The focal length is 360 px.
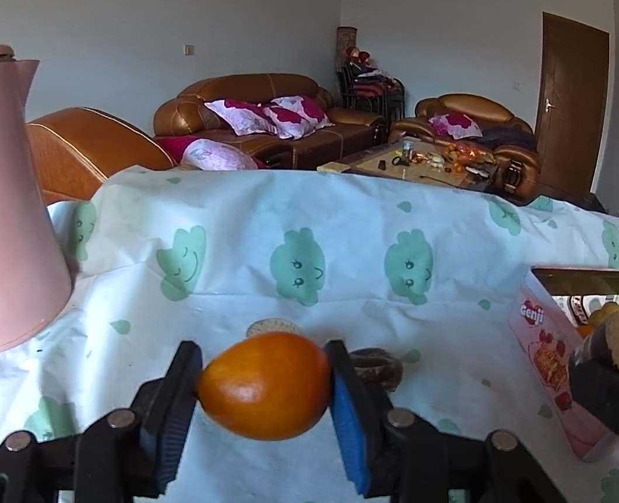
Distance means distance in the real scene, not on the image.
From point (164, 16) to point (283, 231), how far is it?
2705mm

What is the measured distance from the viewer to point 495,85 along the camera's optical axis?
3495mm

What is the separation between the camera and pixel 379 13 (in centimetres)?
377.3

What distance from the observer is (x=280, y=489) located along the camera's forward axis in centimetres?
13.9

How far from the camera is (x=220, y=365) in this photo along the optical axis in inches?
3.75

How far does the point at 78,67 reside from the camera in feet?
5.576

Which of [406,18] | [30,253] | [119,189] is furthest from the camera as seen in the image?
[406,18]

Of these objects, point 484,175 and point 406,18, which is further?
point 406,18

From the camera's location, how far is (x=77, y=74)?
5.591 ft

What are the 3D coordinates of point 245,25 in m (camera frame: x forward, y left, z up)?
(2.781, 0.523, 2.098)

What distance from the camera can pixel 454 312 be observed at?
264 mm

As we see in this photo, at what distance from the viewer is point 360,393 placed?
0.089 m

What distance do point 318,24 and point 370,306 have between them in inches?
172.82

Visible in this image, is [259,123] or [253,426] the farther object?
[259,123]

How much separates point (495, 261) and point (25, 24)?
2.436 metres

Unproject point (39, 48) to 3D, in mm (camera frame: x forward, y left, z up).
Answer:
(1407, 1550, 1252)

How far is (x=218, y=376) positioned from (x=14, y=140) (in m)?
0.225

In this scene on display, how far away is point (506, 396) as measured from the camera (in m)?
0.191

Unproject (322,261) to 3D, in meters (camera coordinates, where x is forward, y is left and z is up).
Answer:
(0.288, -0.010, -0.008)

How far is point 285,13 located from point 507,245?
12.556ft

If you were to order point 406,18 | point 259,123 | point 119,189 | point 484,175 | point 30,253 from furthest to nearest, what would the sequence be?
1. point 406,18
2. point 259,123
3. point 484,175
4. point 119,189
5. point 30,253

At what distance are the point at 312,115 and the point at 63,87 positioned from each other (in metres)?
2.020

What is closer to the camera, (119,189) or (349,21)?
(119,189)
